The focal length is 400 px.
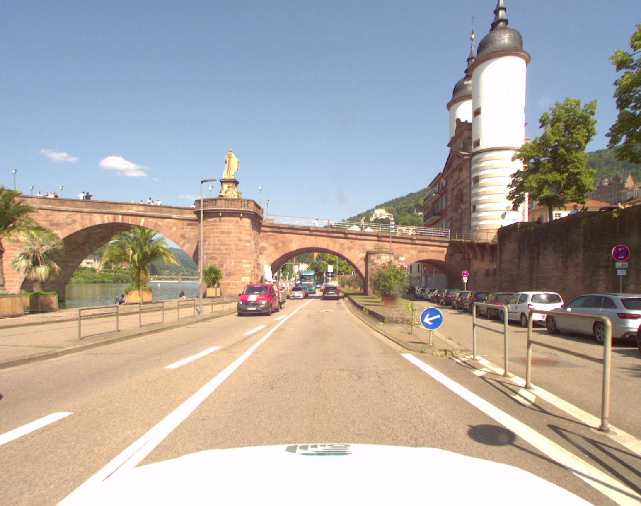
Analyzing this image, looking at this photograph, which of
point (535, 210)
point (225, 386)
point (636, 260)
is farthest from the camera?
point (535, 210)

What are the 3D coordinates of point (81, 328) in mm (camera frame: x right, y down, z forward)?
(-8746, 2745, 14293)

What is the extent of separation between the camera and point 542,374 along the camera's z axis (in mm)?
7092

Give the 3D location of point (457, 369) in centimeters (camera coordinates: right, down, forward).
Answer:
(260, 220, 756)

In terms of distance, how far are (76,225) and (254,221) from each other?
20.6m

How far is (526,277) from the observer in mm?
24194

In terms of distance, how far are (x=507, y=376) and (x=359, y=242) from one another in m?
36.5

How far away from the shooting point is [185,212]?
4416 centimetres

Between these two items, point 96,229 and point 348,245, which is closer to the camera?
point 348,245

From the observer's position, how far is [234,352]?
978 centimetres

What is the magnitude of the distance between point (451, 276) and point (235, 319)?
33.6 meters

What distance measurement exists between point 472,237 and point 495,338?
3081 cm

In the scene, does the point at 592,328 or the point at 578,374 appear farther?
the point at 592,328

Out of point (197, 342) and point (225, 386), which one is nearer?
point (225, 386)

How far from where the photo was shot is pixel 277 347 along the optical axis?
34.6 feet

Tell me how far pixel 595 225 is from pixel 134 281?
26472 mm

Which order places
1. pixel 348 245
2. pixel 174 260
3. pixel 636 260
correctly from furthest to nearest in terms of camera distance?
pixel 348 245, pixel 174 260, pixel 636 260

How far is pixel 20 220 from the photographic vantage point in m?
18.6

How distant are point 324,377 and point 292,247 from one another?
36.9 m

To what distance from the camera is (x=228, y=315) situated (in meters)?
23.3

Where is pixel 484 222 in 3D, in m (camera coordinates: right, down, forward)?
(15.90, -2.86, 40.15)

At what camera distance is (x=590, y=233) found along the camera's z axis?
708 inches

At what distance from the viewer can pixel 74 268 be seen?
5215 cm
